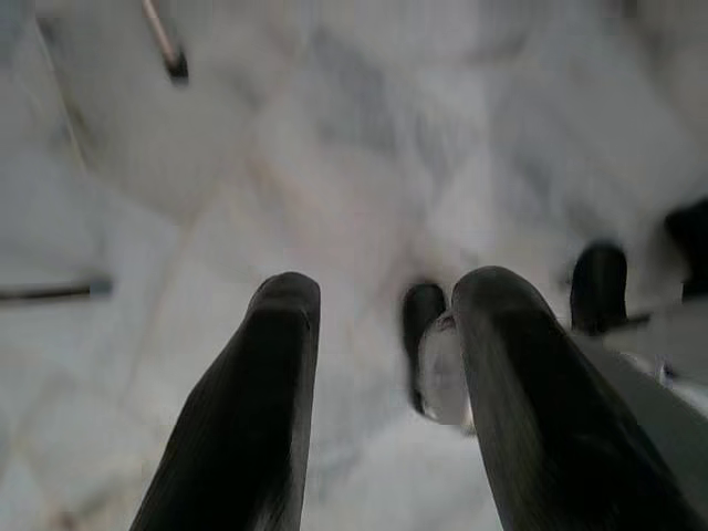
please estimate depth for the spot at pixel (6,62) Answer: Its depth is about 589 millimetres.
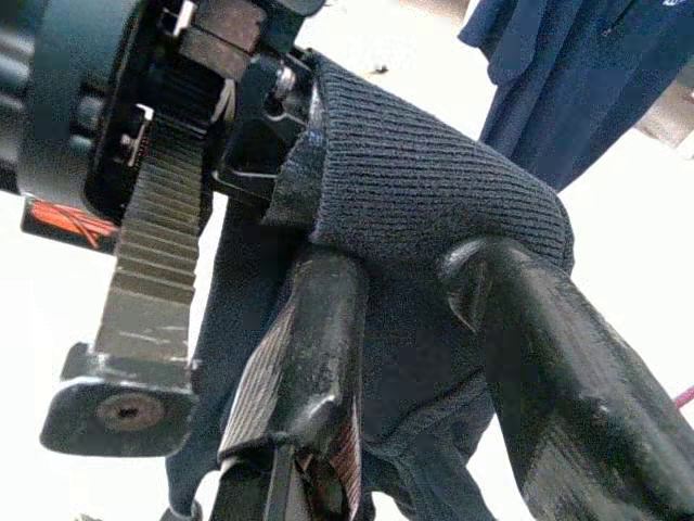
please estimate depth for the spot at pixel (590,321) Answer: Its depth is about 63 millimetres.
